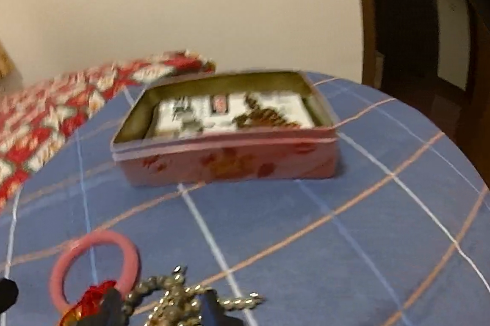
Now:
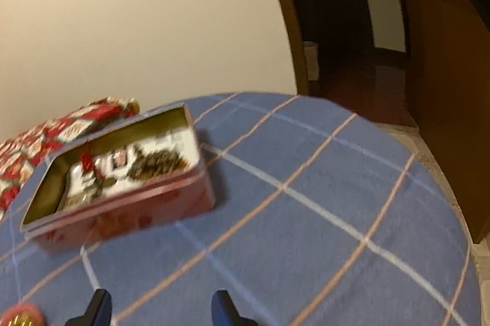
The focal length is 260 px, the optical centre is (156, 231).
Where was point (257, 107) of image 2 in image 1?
[359, 96]
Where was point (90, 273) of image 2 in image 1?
[195, 212]
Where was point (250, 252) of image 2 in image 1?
[371, 226]
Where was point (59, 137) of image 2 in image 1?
[135, 76]
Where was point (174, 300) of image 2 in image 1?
[301, 258]
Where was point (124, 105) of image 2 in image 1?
[204, 62]
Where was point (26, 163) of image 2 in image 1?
[95, 95]
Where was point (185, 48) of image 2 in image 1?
[259, 25]
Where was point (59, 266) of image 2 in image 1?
[149, 199]
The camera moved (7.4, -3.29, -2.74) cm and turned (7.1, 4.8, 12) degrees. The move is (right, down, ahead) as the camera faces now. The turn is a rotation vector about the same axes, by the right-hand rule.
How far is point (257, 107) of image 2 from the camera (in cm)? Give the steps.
Same point in image 1: (359, 96)
Lens distortion: too large to triangulate
Estimated depth ≈ 29.9 cm
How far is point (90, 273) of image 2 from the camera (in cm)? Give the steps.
Same point in image 1: (195, 212)
Lens distortion: small
With the camera's turn undone = (195, 212) rotated by (-7.1, -4.8, -12) degrees = (172, 239)
Shift in x = 172 - 90 = 82 px
Pixels from centre = 172 - 156 = 16 px
Depth = (focal length × move right - pixels from centre × move ahead) / shift = (260 × 7.4 - 16 × (-2.74)) / 82 = (1924 - (-43.84)) / 82 = 1967.84 / 82 = 24.0 cm
